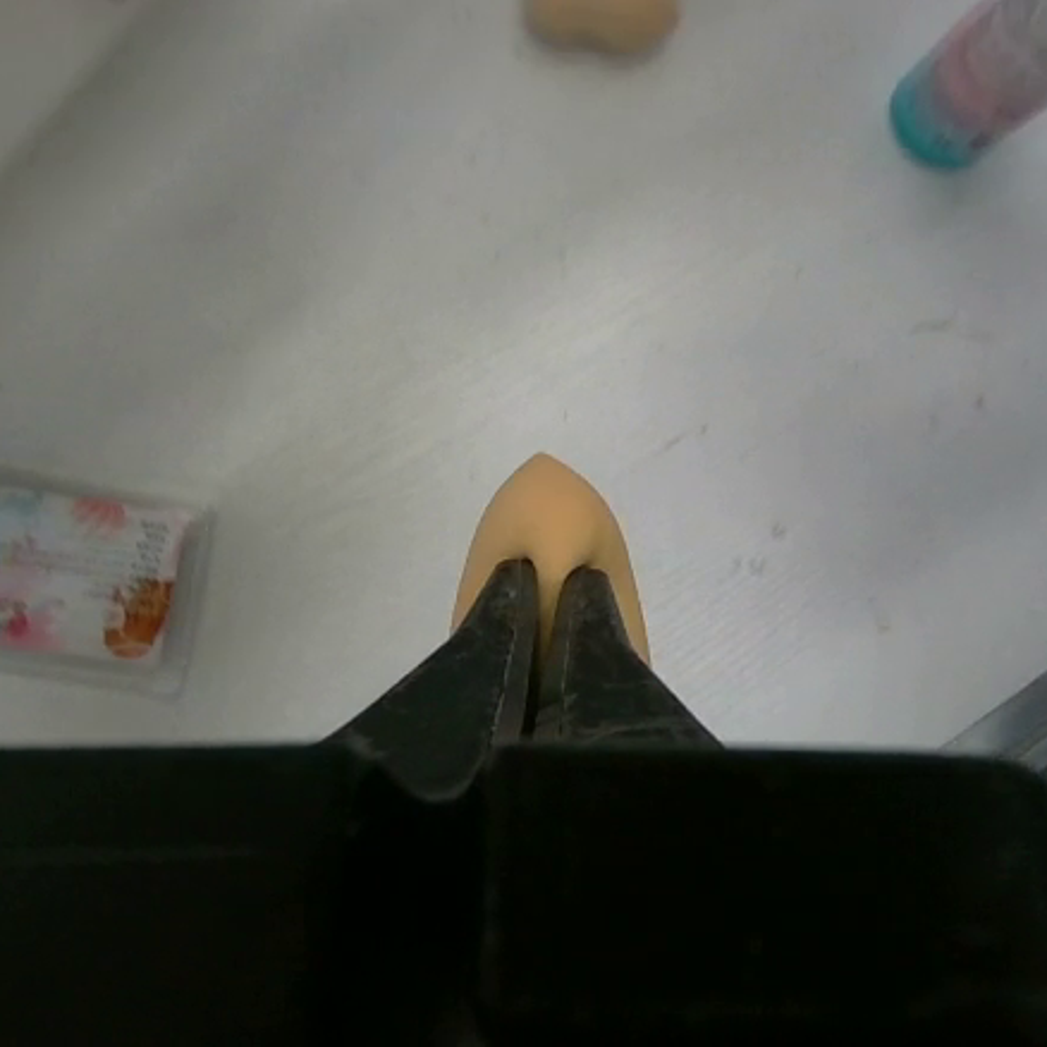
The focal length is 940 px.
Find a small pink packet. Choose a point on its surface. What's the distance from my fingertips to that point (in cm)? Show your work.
Where the fingertips would meet: at (558, 588), depth ≈ 14.9 cm
Small pink packet: at (1, 570), depth ≈ 30.0 cm
Forward = object depth - fingertip depth = 30.0 - 14.9 = 15.1 cm
Right of the fingertips ≈ -18.5 cm
Down from the fingertips ≈ 1.2 cm
Total distance = √(forward² + right² + down²) = √(15.1² + (-18.5)² + 1.2²) = 23.9 cm
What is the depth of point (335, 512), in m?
0.332
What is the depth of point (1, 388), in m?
0.316
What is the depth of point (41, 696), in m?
0.312
